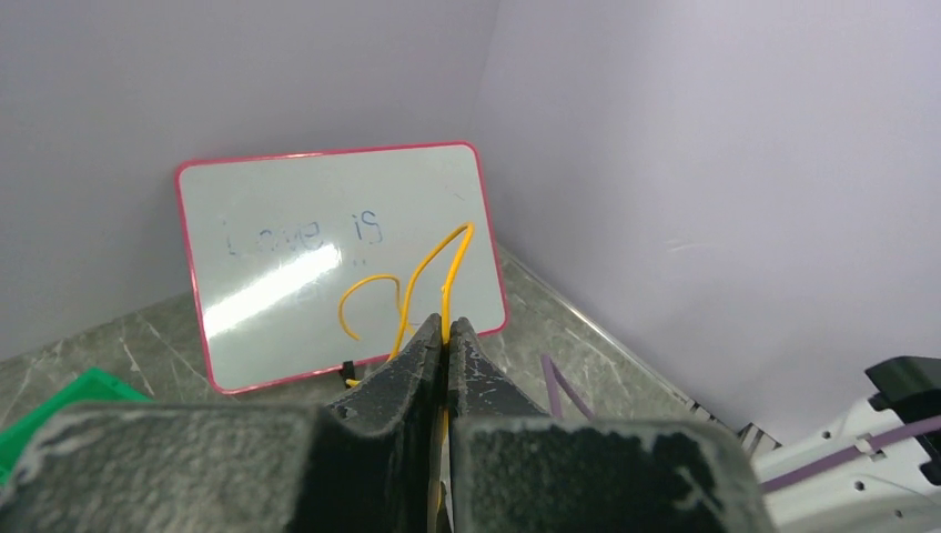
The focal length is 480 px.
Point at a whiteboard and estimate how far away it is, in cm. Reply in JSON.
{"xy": [305, 222], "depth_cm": 64.8}
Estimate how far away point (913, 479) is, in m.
0.28
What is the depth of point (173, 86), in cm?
53.8
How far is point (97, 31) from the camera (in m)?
0.46
